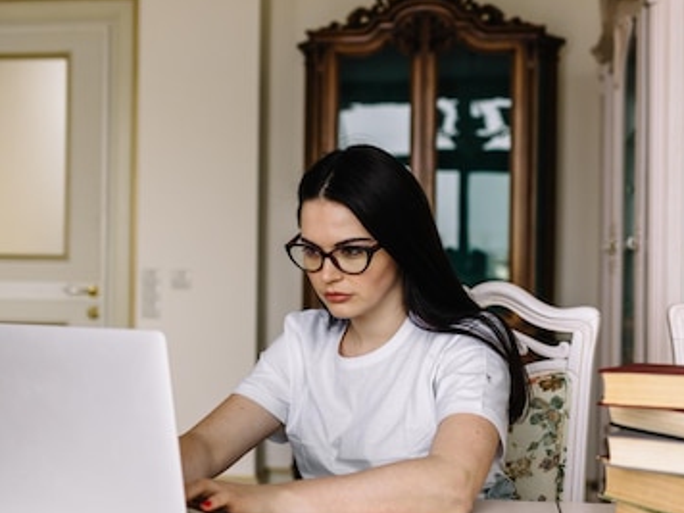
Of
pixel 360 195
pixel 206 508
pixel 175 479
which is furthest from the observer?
pixel 360 195

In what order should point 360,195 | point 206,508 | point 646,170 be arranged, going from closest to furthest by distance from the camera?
point 206,508, point 360,195, point 646,170

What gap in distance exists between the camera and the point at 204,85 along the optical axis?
436 centimetres

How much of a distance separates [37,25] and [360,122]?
4.85ft

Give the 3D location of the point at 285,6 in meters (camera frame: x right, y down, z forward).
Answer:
(-0.24, -1.06, 4.52)

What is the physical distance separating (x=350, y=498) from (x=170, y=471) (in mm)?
293

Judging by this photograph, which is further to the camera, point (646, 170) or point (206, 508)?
point (646, 170)

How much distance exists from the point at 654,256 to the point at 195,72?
2.31 meters

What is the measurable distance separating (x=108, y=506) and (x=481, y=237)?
304 cm

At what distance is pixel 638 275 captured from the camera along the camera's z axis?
2.88 meters

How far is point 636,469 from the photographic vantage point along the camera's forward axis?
1.12 metres

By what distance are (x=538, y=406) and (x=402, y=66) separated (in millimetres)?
2431

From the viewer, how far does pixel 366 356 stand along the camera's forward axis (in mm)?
1641

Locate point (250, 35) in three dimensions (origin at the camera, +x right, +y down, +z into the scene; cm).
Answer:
(-37, -90, 434)

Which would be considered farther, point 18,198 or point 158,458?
point 18,198

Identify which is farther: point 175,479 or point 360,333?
point 360,333

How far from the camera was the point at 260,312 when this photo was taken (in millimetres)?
4442

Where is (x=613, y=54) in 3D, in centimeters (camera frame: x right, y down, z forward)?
(88, -66, 349)

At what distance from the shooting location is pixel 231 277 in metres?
4.33

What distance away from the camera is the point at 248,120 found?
4.34m

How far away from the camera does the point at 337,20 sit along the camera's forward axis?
4.46 metres

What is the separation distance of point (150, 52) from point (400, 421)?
313cm

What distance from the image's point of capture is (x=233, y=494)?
1205 millimetres
